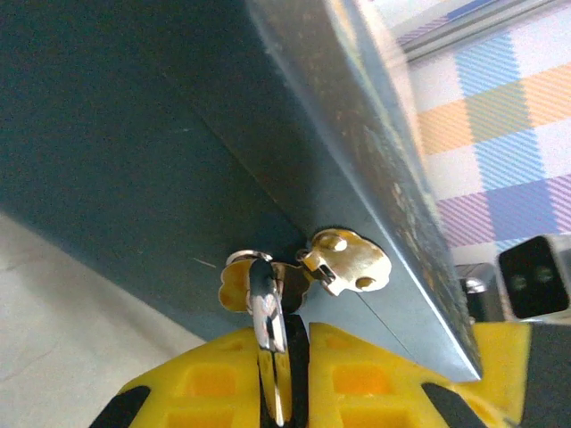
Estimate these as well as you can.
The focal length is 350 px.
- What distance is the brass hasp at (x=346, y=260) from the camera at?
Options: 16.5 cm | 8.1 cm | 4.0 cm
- 8.1 cm
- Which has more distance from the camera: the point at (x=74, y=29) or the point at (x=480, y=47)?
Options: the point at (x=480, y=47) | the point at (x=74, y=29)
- the point at (x=480, y=47)
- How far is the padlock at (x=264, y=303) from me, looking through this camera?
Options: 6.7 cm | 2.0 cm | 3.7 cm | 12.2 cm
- 6.7 cm
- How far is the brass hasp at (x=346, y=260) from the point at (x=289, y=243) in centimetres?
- 1.4 cm.
